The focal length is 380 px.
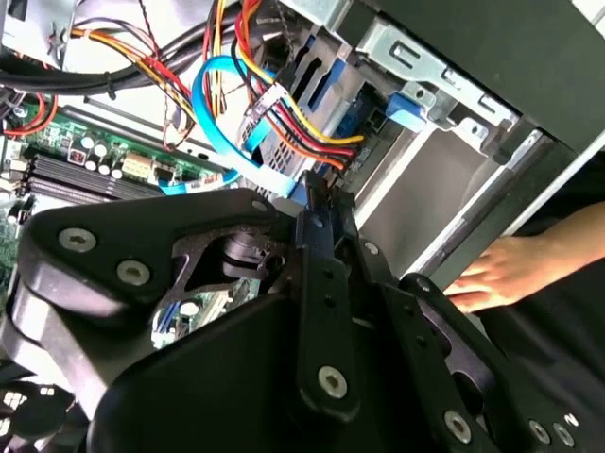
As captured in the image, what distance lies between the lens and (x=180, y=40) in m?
0.21

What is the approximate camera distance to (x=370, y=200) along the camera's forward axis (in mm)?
189

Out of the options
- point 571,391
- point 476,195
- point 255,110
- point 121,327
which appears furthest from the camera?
point 571,391

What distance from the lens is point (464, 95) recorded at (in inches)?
5.82

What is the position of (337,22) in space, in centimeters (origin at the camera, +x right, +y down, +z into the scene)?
(1.2, -6.6, 12.1)

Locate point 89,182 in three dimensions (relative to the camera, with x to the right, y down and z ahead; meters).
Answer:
(-0.164, -0.033, 0.287)

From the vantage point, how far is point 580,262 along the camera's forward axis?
0.45 meters

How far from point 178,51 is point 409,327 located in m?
0.20

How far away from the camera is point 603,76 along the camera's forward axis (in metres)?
0.15

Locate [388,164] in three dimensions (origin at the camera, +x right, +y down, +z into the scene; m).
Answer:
(0.042, -0.029, 0.182)

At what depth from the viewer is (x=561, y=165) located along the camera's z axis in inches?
6.88

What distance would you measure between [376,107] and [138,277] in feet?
0.41

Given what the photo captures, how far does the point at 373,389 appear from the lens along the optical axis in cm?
7.5

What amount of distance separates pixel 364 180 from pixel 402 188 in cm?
9.1

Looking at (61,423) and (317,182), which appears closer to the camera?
(317,182)

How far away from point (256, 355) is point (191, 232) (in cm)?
3.3

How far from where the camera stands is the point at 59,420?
310 millimetres

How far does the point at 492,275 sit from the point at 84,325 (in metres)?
0.45

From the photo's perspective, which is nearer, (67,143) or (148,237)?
(148,237)

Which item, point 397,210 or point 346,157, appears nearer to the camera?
point 346,157

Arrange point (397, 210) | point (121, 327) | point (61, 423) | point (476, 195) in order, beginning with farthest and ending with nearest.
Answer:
point (61, 423), point (397, 210), point (476, 195), point (121, 327)

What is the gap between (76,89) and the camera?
202mm

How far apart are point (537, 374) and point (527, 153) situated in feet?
1.87
